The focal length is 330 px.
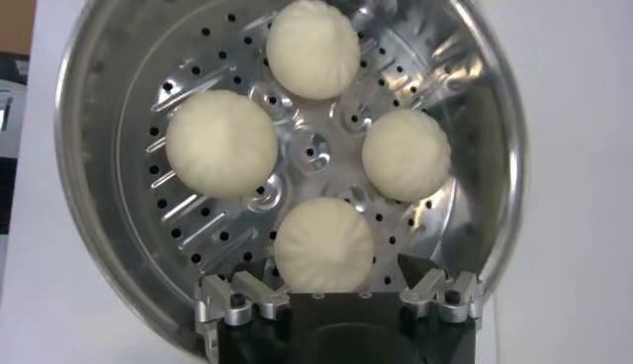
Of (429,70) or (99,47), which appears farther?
(429,70)

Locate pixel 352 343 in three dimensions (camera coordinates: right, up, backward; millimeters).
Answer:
(14, -62, -130)

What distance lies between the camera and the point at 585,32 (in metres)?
0.54

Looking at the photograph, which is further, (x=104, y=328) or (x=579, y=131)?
(x=579, y=131)

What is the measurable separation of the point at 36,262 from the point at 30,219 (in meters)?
0.04

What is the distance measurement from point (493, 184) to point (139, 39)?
27.3 centimetres

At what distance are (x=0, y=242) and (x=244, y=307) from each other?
2.904ft

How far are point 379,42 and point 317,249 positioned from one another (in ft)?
0.63

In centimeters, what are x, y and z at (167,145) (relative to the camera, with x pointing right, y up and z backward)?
(-9.9, 2.8, -21.2)

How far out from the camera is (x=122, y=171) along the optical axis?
8.61 inches

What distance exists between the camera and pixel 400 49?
0.29 metres

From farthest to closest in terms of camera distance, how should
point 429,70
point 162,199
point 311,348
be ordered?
point 429,70
point 162,199
point 311,348

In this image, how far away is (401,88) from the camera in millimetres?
291

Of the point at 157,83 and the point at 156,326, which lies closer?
the point at 156,326

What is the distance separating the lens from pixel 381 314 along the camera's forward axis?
6.01 inches

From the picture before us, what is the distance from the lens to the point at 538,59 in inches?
19.50

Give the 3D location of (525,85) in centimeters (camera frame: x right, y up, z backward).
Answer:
(30.9, 15.3, -48.2)

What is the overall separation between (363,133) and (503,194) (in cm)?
11.8

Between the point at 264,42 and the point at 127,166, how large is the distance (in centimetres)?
14.5

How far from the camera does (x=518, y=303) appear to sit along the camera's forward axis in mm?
455

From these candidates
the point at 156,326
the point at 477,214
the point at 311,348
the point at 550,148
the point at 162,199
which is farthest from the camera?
the point at 550,148

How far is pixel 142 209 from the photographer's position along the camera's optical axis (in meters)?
0.22

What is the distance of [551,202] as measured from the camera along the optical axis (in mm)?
485
